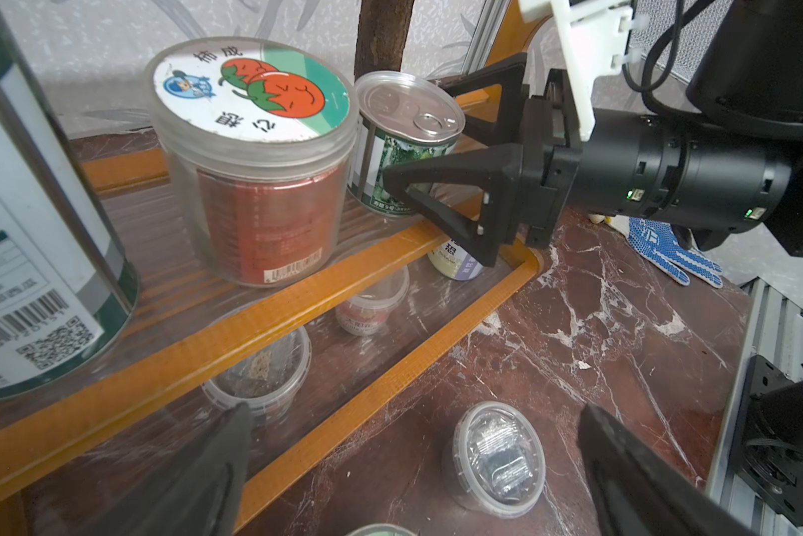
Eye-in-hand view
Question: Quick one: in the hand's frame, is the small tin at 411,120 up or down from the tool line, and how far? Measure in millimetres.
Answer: Move 52 millimetres up.

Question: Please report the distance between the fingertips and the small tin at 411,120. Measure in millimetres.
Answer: The small tin at 411,120 is 166 millimetres away.

